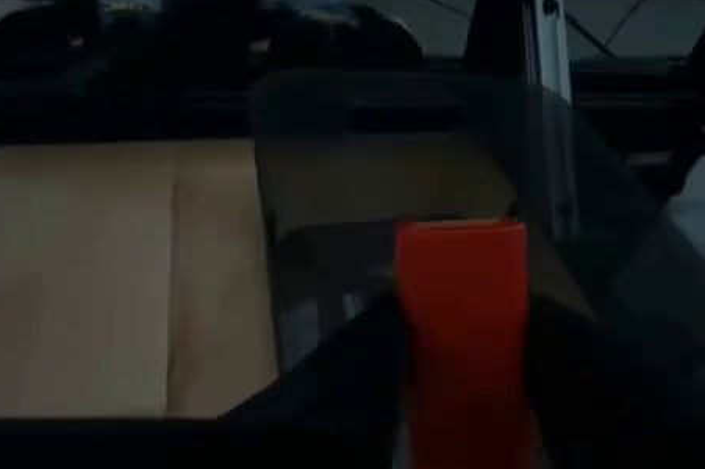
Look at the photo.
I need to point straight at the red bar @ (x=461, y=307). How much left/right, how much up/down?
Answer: Left 0.2 cm, up 1.1 cm.
